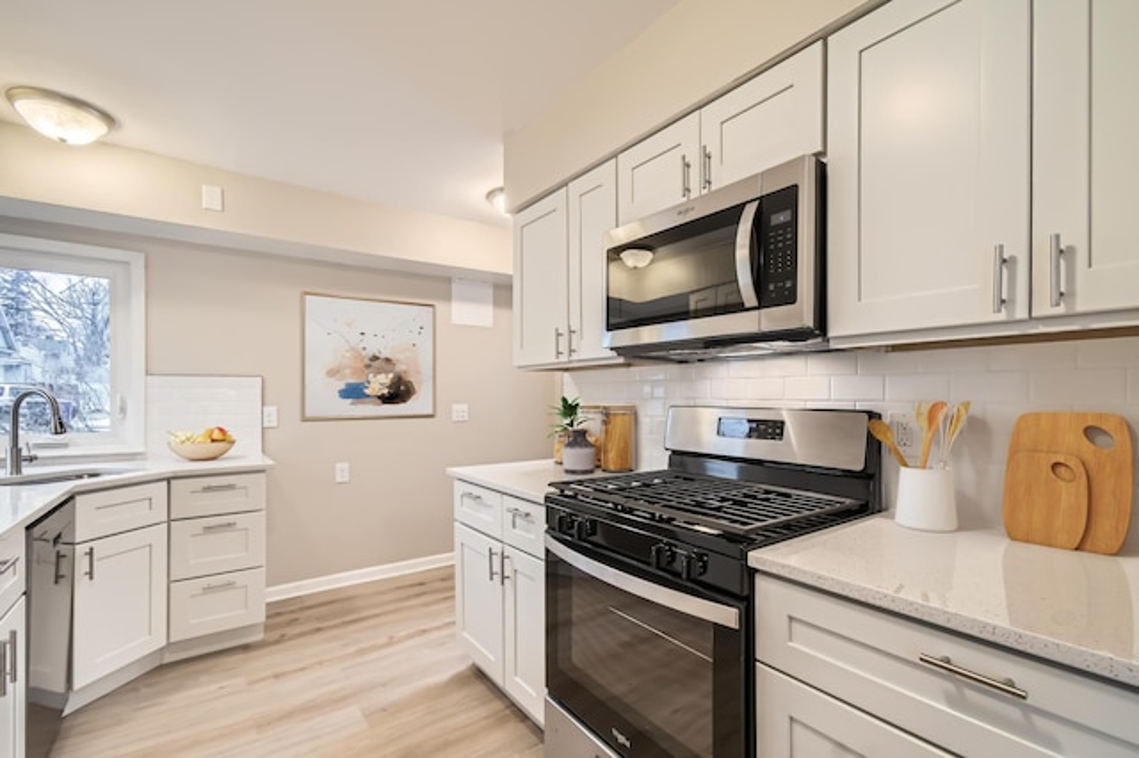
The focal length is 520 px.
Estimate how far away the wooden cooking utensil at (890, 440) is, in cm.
137.4
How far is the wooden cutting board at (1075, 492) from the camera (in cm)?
104.7
